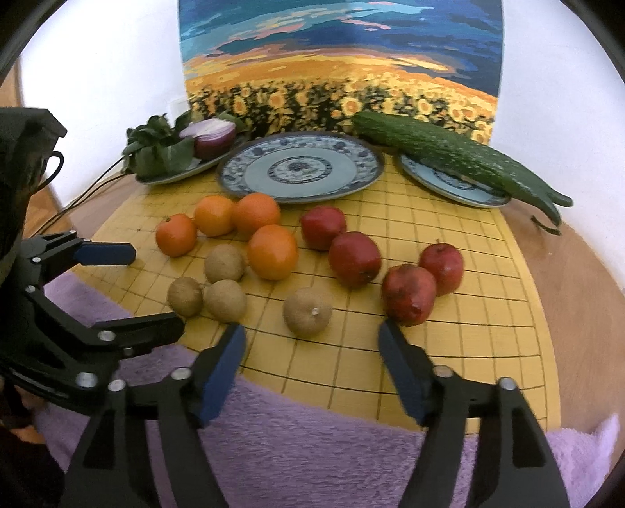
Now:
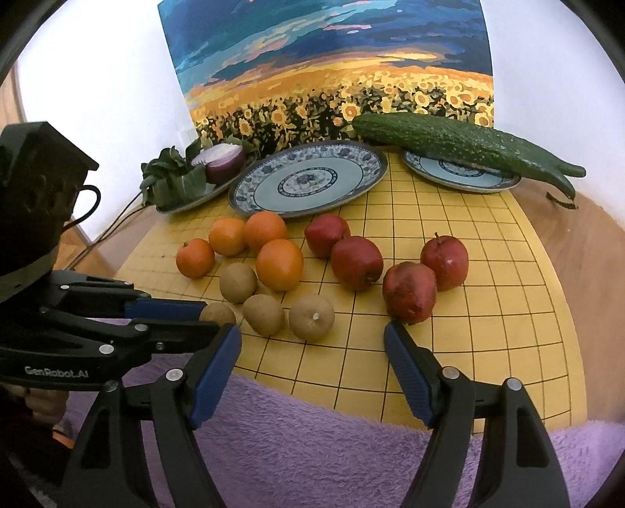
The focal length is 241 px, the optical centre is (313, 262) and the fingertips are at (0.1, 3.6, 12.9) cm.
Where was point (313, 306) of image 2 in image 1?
[311, 301]
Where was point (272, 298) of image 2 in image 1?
[260, 287]
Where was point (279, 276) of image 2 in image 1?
[273, 264]
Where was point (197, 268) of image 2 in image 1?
[178, 246]
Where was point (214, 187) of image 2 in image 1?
[200, 162]
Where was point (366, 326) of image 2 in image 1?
[361, 324]
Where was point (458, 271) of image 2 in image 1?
[455, 279]
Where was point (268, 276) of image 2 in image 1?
[262, 263]
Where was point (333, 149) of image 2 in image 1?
[328, 141]
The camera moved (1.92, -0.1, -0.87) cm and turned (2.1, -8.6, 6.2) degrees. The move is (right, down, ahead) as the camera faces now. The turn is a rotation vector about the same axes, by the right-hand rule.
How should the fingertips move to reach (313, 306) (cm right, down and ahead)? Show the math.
In image 1: (311, 301)
Lens distortion: small
Without the rotation = (311, 301) rotated by (-2.1, 8.6, -6.2) degrees = (352, 309)
Shift in x = 352 - 313 = 39 px
Pixels from centre = 352 - 313 = 39 px
Depth = (focal length * move right - pixels from centre * move ahead) / shift = (241 * 1.92 - 39 * (-0.87)) / 39 = (462.72 - (-33.93)) / 39 = 496.65 / 39 = 12.7 cm
Right of the camera = (x - centre x) * depth / focal length = (313 - 313) * 12.7 / 241 = 0.0 cm
Down from the camera = (y - centre y) * depth / focal length = (306 - 262) * 12.7 / 241 = 2.3 cm
Offset = (right, down, depth) - fingertips = (0.0, 2.3, 12.7) - (0.1, 3.6, 12.9) = (-0.1, -1.3, -0.2) cm
Is that point where the fingertips would close? maybe
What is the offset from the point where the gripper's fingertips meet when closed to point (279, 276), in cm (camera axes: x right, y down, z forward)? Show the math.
In image 1: (273, 264)
Lens distortion: small
Without the rotation = (273, 264) rotated by (-2.1, 8.6, -6.2) degrees = (310, 275)
Shift in x = 310 - 279 = 31 px
Pixels from centre = 310 - 313 = -3 px
Depth = (focal length * move right - pixels from centre * move ahead) / shift = (241 * 1.92 - (-3) * (-0.87)) / 31 = (462.72 - 2.61) / 31 = 460.11 / 31 = 14.8 cm
Right of the camera = (x - centre x) * depth / focal length = (279 - 313) * 14.8 / 241 = -2.1 cm
Down from the camera = (y - centre y) * depth / focal length = (276 - 262) * 14.8 / 241 = 0.9 cm
Offset = (right, down, depth) - fingertips = (-2.1, 0.9, 14.8) - (0.1, 3.6, 12.9) = (-2.2, -2.7, 1.9) cm
Is that point where the fingertips would close? no
